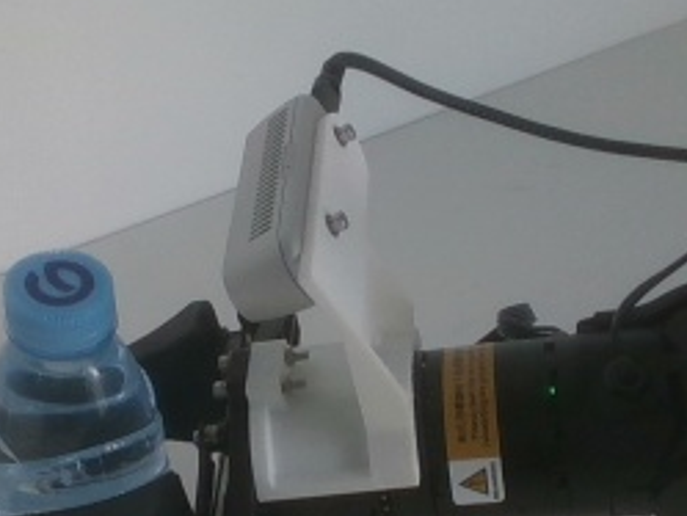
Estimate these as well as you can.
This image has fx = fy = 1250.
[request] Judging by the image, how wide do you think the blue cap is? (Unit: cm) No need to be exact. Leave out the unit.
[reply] 3
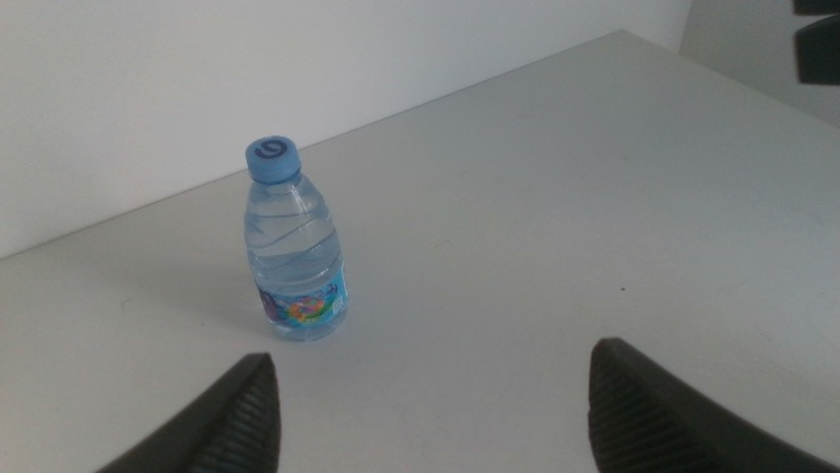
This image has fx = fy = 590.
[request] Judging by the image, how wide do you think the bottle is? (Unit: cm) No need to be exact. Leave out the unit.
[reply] 6
